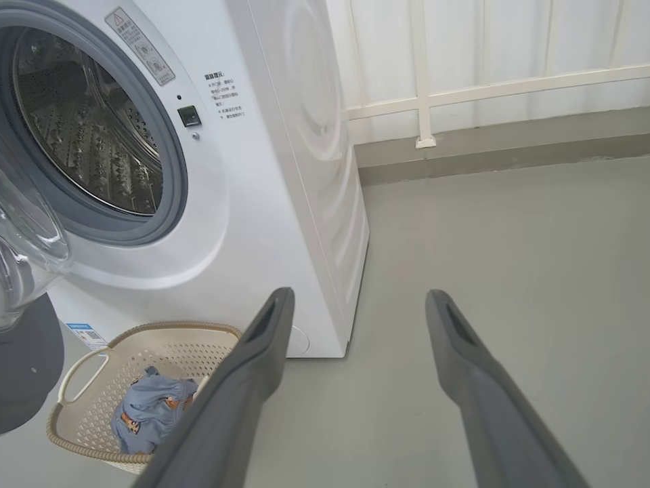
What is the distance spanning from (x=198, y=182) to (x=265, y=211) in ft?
0.322

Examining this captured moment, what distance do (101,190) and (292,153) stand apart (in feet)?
1.264

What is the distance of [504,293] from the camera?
628 millimetres

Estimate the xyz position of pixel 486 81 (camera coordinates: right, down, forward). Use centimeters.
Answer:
(51.9, -52.2, 103.8)

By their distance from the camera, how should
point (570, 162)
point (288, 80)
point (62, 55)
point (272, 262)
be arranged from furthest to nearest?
point (570, 162)
point (62, 55)
point (272, 262)
point (288, 80)

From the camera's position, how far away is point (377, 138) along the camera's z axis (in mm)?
1240

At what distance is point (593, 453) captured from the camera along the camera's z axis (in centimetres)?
38.3

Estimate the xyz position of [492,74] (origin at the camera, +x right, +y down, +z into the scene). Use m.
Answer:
(0.533, -0.538, 1.024)

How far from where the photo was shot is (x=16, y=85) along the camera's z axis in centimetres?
49.1

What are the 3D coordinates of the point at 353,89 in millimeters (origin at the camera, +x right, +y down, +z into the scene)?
(96, -522, 1133)

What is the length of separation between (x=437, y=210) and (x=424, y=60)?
1.556ft

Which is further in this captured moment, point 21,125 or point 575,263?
point 575,263

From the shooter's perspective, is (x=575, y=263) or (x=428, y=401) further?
(x=575, y=263)

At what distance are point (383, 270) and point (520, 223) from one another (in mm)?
361

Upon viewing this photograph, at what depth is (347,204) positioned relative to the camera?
673mm

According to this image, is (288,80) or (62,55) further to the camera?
(62,55)

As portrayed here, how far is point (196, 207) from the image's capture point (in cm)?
47.0

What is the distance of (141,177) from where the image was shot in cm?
62.0

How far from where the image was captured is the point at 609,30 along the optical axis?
862 mm

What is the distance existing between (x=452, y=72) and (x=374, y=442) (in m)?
1.069

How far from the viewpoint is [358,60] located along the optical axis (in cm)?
107.7

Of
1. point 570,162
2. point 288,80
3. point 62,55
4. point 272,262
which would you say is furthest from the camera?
point 570,162

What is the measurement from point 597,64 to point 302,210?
1086 millimetres
